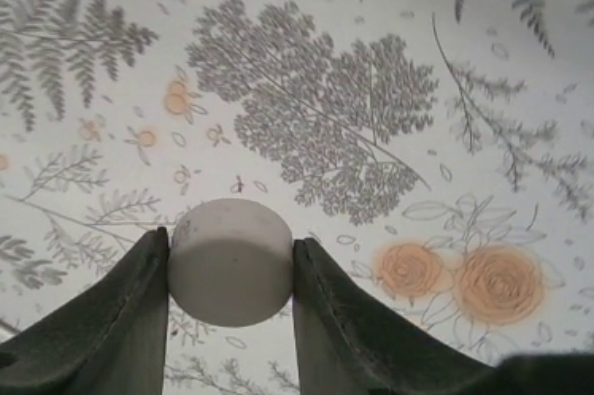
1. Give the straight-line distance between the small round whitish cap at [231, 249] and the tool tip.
0.015m
